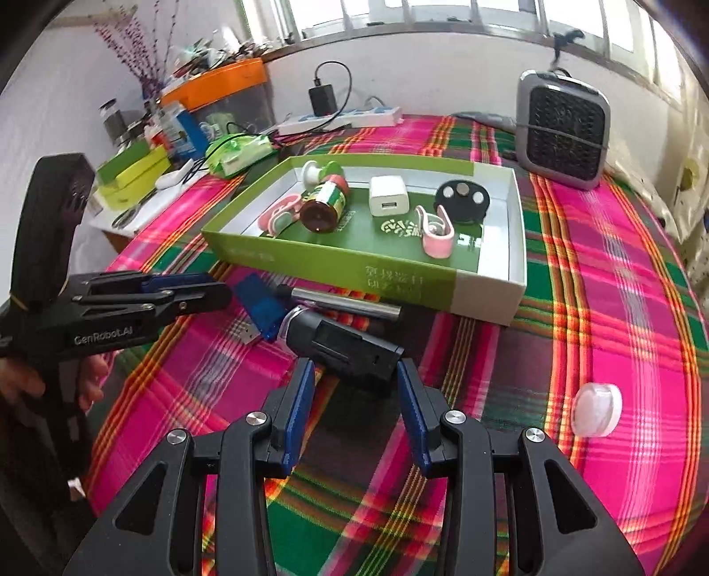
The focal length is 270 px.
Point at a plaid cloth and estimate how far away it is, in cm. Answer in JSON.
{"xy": [353, 491], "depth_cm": 10.2}
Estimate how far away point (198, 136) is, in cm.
52.2
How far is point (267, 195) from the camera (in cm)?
26.6
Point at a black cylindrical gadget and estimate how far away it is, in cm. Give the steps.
Location: (363, 359)
Edge pixels: (330, 369), (348, 326)
Apparent span = sqrt((348 - 330)**2 + (369 - 326)**2) = 47 px
Physical span ~ 2.3 cm
Distance = focal length * physical span / apparent span = 270 * 2.3 / 47 = 13.2 cm
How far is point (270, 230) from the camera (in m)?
0.22
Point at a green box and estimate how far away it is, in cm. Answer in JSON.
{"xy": [486, 289], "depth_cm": 12.7}
